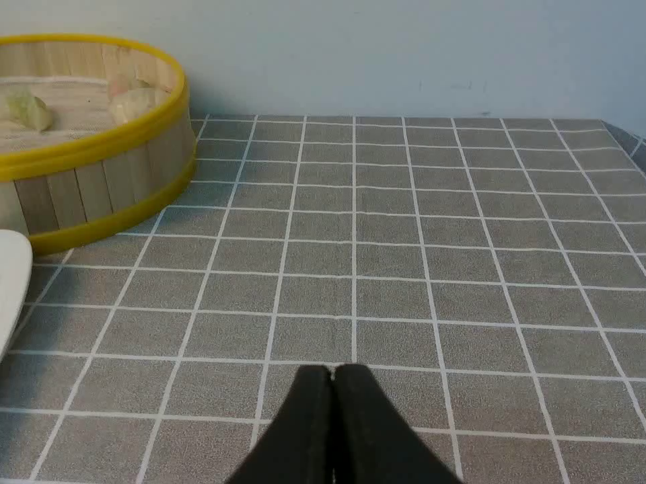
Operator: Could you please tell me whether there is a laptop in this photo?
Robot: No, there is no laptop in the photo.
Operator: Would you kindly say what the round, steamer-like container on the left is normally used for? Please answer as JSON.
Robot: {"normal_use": "holding or steaming food"}
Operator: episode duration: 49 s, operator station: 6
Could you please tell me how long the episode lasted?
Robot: 49 seconds
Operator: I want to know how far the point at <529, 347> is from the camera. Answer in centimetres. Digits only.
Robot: 34.2
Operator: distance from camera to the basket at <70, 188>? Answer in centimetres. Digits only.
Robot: 38.7
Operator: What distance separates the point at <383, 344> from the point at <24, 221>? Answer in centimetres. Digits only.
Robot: 23.7
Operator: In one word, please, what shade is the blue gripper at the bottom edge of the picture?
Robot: Black
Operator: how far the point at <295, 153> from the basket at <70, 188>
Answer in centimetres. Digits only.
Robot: 20.9
